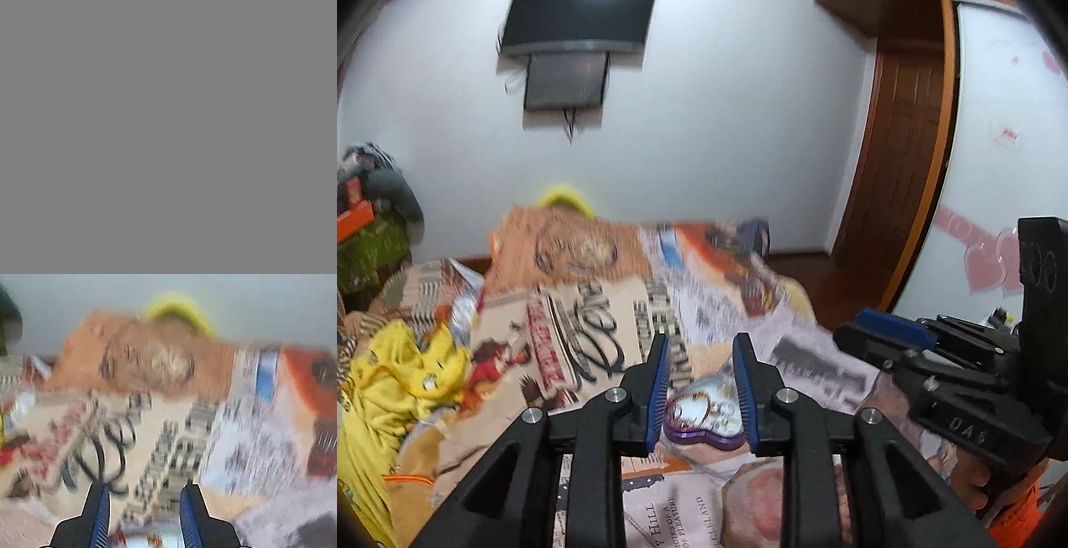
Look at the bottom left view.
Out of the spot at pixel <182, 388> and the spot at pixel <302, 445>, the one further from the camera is the spot at pixel <182, 388>.
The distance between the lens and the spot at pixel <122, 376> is 67 cm.
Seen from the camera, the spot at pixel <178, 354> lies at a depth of 74 cm.
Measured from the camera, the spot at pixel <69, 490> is 38 cm away.
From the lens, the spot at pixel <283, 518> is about 34 cm away.
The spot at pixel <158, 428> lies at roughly 48 cm from the camera.
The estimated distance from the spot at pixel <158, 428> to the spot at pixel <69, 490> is 17 cm.
